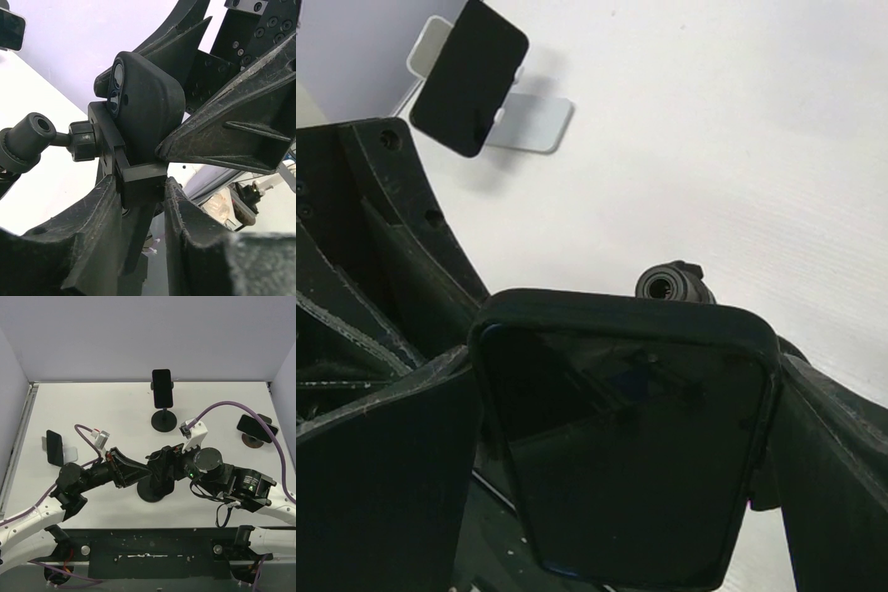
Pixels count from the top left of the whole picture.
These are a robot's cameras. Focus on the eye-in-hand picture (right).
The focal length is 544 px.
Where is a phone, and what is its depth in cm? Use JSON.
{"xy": [626, 471], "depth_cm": 13.9}
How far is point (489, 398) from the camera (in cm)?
13.1
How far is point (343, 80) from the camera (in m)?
0.655
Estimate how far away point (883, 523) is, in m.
0.078
